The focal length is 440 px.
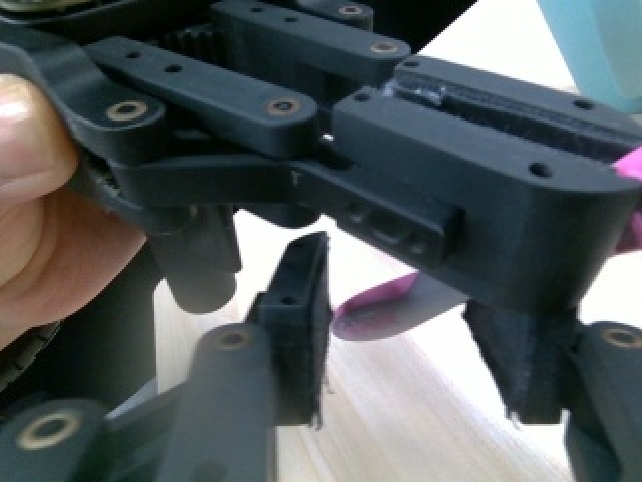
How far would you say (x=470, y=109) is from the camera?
0.056m

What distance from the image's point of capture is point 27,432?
6.7cm

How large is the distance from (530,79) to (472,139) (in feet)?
0.954

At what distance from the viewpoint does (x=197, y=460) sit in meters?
0.059

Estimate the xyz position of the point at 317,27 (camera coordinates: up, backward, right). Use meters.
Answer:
(0.040, -0.081, 0.000)

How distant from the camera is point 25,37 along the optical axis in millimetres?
70

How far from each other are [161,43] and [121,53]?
1.6cm

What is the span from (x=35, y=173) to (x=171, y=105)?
0.071 ft

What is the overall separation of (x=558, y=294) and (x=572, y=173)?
1.4 cm

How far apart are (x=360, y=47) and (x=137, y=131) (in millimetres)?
40

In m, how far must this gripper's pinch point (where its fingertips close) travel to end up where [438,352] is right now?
0.090

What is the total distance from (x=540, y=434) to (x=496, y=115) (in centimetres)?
12.5

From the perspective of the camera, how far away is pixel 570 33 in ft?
0.642

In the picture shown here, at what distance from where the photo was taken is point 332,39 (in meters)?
0.078

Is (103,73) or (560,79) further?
(560,79)

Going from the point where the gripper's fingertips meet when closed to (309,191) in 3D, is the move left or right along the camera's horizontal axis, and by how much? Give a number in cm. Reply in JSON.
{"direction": "left", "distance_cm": 2.0}

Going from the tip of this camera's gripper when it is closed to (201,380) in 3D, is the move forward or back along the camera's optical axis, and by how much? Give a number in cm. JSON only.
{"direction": "back", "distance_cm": 3.7}

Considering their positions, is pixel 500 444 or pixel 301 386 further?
pixel 500 444

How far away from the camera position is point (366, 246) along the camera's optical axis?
0.271m

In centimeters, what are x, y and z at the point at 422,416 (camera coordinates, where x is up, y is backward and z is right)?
(-6.9, -16.8, 4.0)

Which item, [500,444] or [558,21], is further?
[558,21]

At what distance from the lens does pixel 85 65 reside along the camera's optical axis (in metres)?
0.066

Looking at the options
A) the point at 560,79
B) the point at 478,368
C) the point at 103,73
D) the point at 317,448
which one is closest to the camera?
the point at 103,73

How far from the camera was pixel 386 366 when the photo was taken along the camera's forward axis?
197 mm

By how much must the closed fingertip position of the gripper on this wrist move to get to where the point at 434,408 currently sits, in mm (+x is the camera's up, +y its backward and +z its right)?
(-57, -56, 26)

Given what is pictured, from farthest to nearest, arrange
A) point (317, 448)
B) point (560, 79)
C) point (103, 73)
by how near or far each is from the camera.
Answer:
point (560, 79), point (317, 448), point (103, 73)

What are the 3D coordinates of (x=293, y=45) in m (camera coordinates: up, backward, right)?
(0.036, -0.080, -0.005)
